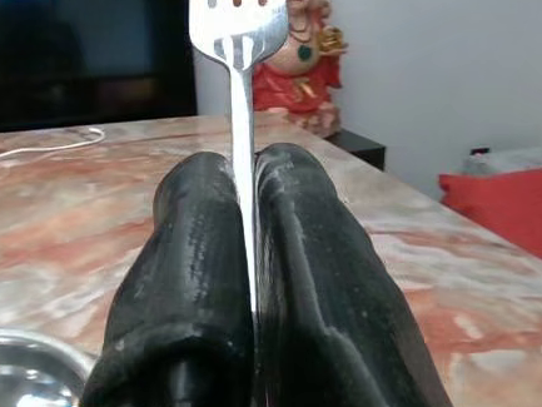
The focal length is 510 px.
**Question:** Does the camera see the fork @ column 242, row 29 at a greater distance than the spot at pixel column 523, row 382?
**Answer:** No.

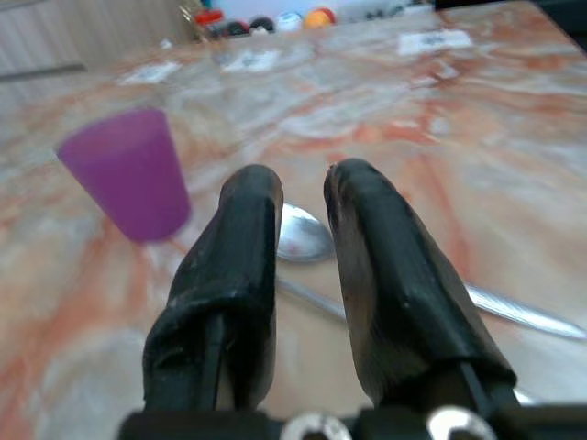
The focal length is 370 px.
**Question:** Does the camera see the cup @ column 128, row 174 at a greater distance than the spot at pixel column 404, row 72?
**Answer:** No.

